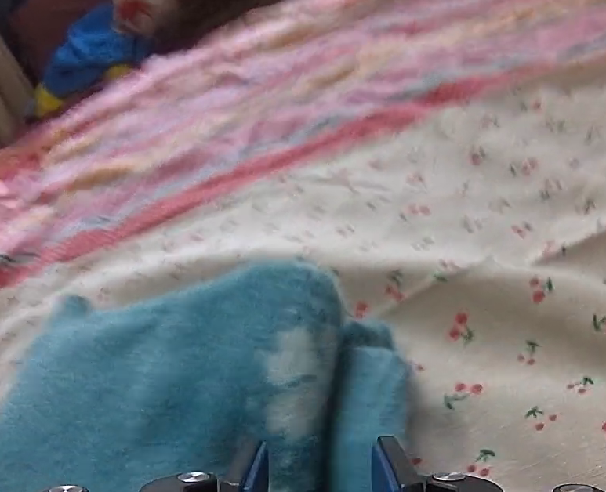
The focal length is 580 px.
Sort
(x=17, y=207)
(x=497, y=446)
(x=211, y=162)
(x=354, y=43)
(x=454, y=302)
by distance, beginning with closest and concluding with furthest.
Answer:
(x=497, y=446) < (x=454, y=302) < (x=211, y=162) < (x=354, y=43) < (x=17, y=207)

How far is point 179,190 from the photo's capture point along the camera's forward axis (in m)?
0.55

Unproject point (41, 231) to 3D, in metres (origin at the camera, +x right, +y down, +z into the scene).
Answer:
(-0.317, -0.023, 0.665)

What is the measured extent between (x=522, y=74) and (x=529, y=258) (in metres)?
0.21

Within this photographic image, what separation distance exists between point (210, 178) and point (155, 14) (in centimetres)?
108.6

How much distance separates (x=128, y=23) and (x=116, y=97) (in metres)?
0.58

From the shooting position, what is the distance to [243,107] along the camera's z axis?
637 mm

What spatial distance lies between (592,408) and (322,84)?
452 millimetres

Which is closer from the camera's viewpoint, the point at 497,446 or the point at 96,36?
the point at 497,446

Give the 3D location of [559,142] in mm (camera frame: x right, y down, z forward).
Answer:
(168, -71, 358)

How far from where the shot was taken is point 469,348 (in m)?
0.27

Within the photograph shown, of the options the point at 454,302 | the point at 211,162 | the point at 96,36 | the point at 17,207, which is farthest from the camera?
the point at 96,36

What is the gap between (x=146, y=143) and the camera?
703 mm

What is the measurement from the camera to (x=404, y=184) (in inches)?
15.61

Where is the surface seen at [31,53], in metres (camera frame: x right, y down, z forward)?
(-1.037, -0.762, 2.005)

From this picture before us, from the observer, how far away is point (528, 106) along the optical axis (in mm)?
399

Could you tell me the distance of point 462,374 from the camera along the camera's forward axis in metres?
0.26

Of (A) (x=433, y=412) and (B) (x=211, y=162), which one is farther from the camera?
(B) (x=211, y=162)

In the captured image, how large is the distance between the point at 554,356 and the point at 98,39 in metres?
1.78

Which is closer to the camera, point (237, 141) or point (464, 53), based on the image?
point (464, 53)

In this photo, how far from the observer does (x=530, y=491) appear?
0.20m

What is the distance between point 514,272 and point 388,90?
0.932 feet

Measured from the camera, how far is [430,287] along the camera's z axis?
11.76 inches
